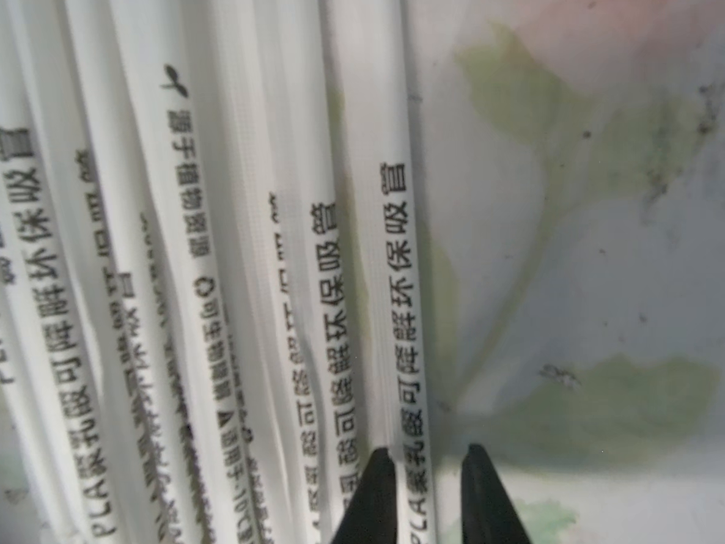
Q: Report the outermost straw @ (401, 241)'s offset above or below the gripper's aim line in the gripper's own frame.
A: Up by 4 cm.
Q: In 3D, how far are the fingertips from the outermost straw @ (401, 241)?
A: 5 cm.
